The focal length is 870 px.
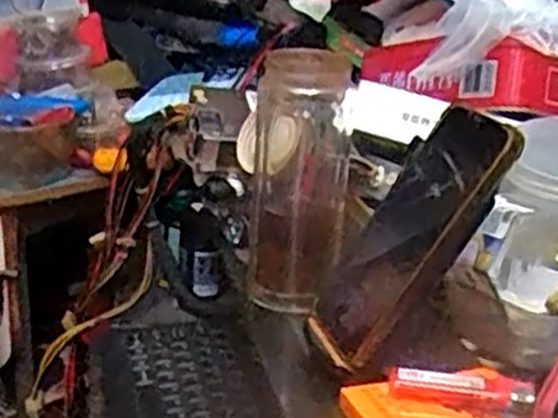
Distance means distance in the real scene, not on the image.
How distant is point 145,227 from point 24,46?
243 mm

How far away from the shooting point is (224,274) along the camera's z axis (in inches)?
35.30

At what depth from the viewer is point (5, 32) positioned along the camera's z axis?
938mm

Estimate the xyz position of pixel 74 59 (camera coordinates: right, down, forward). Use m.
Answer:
(-0.220, -0.160, 0.930)

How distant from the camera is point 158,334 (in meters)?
0.80

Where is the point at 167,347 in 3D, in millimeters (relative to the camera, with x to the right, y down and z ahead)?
(-101, 125, 772)

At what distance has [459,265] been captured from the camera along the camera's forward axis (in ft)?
1.73

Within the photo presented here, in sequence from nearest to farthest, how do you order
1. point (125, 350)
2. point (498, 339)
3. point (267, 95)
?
point (498, 339), point (267, 95), point (125, 350)

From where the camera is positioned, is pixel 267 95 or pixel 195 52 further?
pixel 195 52

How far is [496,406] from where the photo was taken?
0.47 meters

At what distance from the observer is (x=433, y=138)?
0.60m

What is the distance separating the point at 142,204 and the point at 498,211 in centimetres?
41.3

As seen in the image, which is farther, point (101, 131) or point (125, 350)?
point (101, 131)

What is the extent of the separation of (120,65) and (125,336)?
420 mm

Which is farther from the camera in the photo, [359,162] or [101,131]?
[101,131]

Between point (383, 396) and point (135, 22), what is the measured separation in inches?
29.46

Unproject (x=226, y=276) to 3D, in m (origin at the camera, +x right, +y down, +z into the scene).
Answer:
(-0.054, 0.070, 0.893)

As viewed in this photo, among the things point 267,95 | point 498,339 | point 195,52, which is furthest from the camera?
point 195,52

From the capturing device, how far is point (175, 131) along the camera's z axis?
823mm

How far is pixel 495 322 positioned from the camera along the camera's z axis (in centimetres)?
53.0

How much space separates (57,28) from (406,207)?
1.577ft

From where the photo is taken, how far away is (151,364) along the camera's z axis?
736 mm

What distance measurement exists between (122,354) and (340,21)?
0.38 meters
